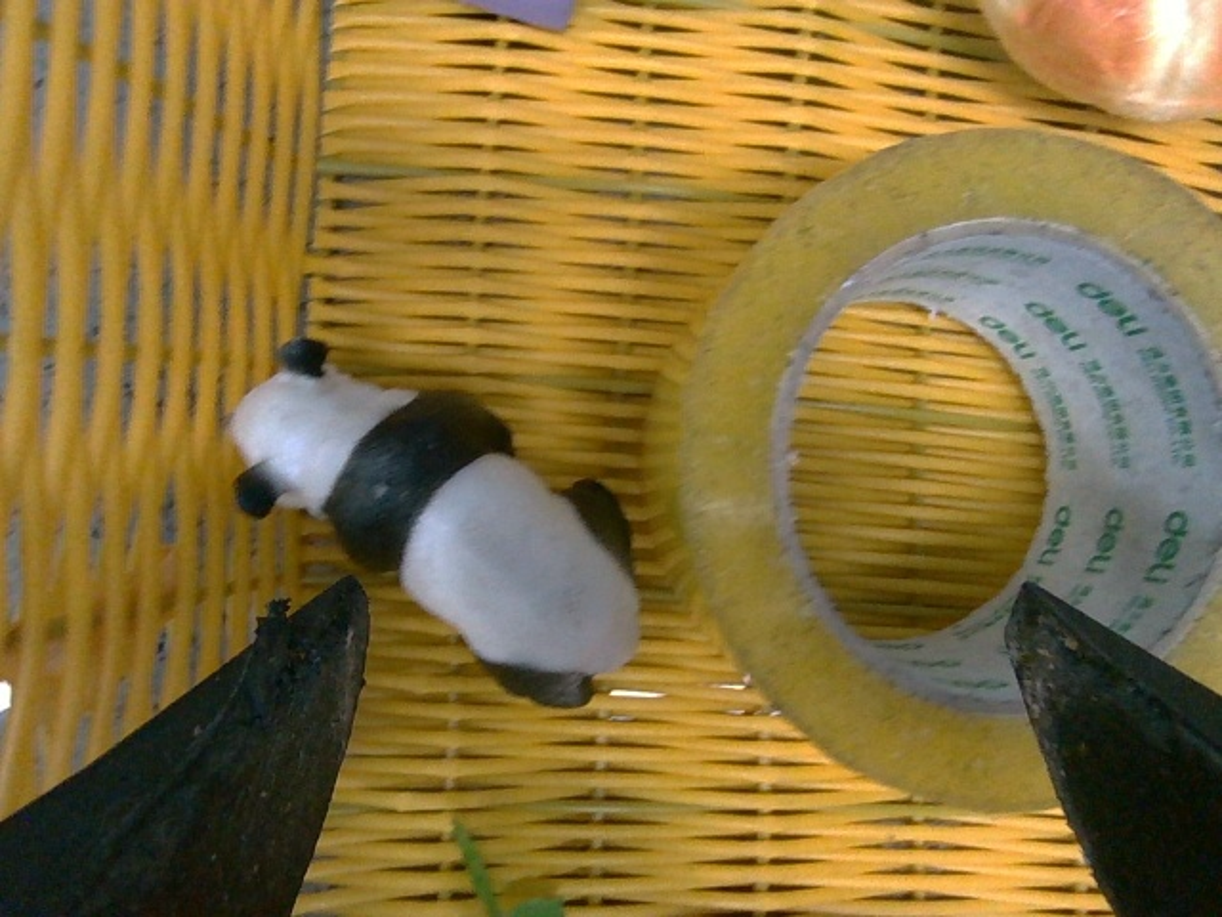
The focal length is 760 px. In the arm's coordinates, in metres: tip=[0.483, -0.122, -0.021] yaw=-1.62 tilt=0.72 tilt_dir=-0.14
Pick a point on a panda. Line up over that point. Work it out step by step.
Panda: pixel (422, 488)
Where the gripper would land: (651, 611)
Gap right in the picture ≈ -0.038 m
Gap up in the picture ≈ 0.018 m
Picture right, in the arm's axes = (cos(yaw), sin(yaw)) = (cos(-1.62), sin(-1.62)) = (-0.049, -0.999)
Picture up, in the arm's axes = (-sin(yaw), cos(yaw)) = (0.999, -0.049)
Move = gap right × picture right + gap up × picture up = -0.038 × (-0.049, -0.999) + 0.018 × (0.999, -0.049) = (0.020, 0.037) m
New position = tip + move = (0.483, -0.122) + (0.020, 0.037) = (0.503, -0.085) m
Length of the move = √(0.020² + 0.037²) = 0.042 m
Lined up already (within 0.02 m)? 0.042 ≥ 0.02, so no
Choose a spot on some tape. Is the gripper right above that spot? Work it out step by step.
Tape: pixel (1045, 239)
Where the gripper would land: (651, 611)
Gap right in the picture ≈ 0.062 m
Gap up in the picture ≈ 0.061 m
Picture right, in the arm's axes = (cos(yaw), sin(yaw)) = (cos(-1.62), sin(-1.62)) = (-0.049, -0.999)
Picture up, in the arm's axes = (-sin(yaw), cos(yaw)) = (0.999, -0.049)
Move = gap right × picture right + gap up × picture up = 0.062 × (-0.049, -0.999) + 0.061 × (0.999, -0.049) = (0.058, -0.065) m
New position = tip + move = (0.483, -0.122) + (0.058, -0.065) = (0.541, -0.187) m
Length of the move = √(0.058² + (-0.065)²) = 0.087 m
Lined up (within 0.02 m)? 0.087 ≥ 0.02, so no
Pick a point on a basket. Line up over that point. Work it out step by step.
Basket: pixel (510, 211)
Where the gripper would land: (651, 611)
Gap right in the picture ≈ -0.028 m
Gap up in the picture ≈ 0.085 m
Picture right, in the arm's axes = (cos(yaw), sin(yaw)) = (cos(-1.62), sin(-1.62)) = (-0.049, -0.999)
Picture up, in the arm's axes = (-sin(yaw), cos(yaw)) = (0.999, -0.049)
Move = gap right × picture right + gap up × picture up = -0.028 × (-0.049, -0.999) + 0.085 × (0.999, -0.049) = (0.086, 0.024) m
New position = tip + move = (0.483, -0.122) + (0.086, 0.024) = (0.569, -0.098) m
Length of the move = √(0.086² + 0.024²) = 0.089 m
Lined up already (within 0.02 m)? 0.089 ≥ 0.02, so no
